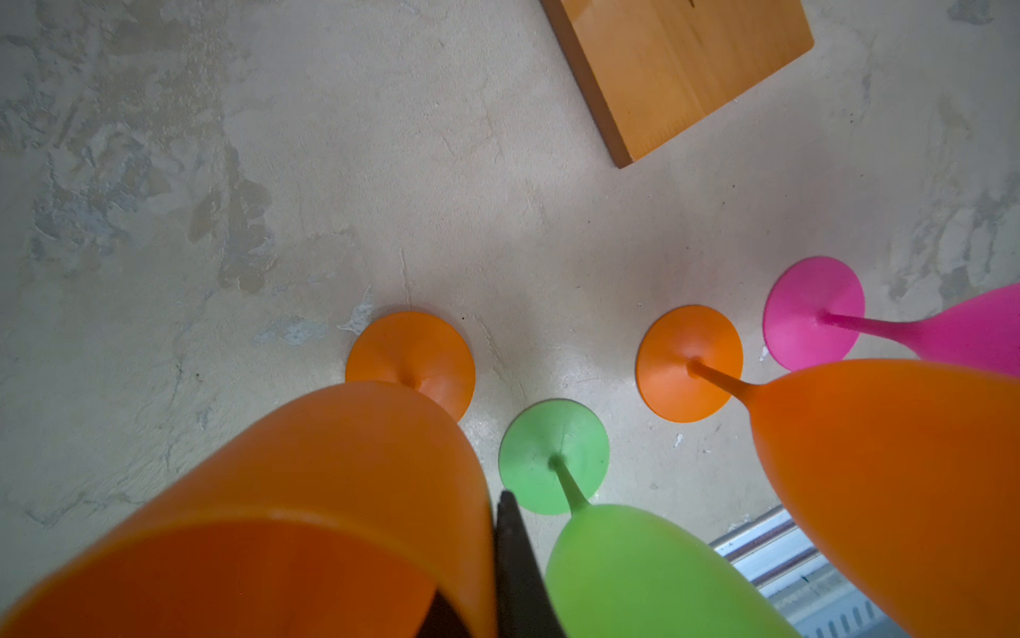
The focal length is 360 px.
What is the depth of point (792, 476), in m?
0.129
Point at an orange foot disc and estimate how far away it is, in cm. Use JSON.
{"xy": [692, 333], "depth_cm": 23.5}
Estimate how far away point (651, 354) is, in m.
0.234
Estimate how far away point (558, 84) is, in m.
0.207
